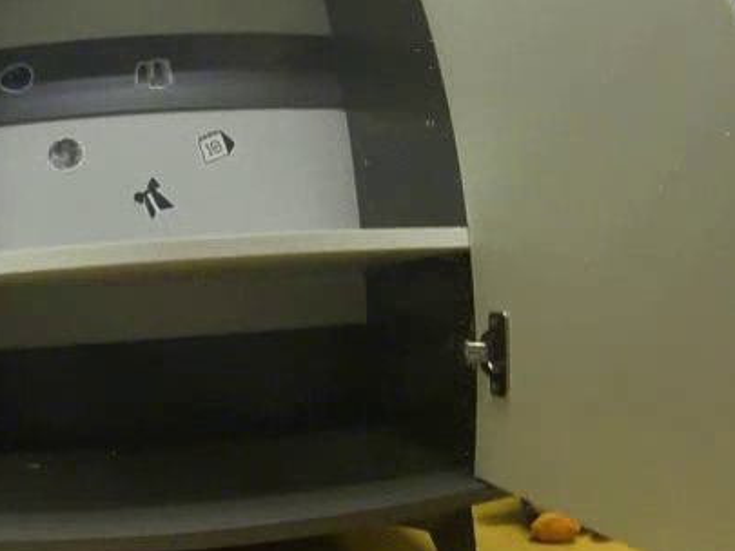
the spot at [251, 477] or the cabinet at [138, 258] nearer to camera
A. the cabinet at [138, 258]
B. the spot at [251, 477]
A
How far does the spot at [285, 78] lie from the point of view of this shot?
A. 1.157 meters
B. 0.642 meters
C. 2.085 meters
D. 0.357 meters
B
Compute the depth of the spot at [173, 303] in camera coordinates.
A. 0.870 meters
B. 0.566 meters
B
The spot at [523, 299] is it farther from camera than the spot at [17, 211]?
A. No
B. Yes
A
depth of the spot at [28, 225]
A. 0.527 meters
B. 0.756 meters
A
Tell me how far into the scene the spot at [205, 111] sits, measured from the camera.
A. 0.415 meters
B. 0.605 meters
C. 0.284 meters
B
Give an estimate of the distance between the cabinet at [138, 258] and the spot at [285, 78].
A. 0.417 meters
B. 0.203 meters
A
